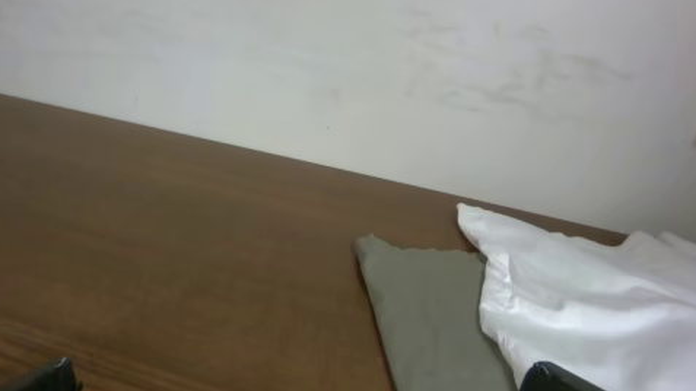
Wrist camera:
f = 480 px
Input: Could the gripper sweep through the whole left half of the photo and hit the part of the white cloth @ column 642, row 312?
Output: no
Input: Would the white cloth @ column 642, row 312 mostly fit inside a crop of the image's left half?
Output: no
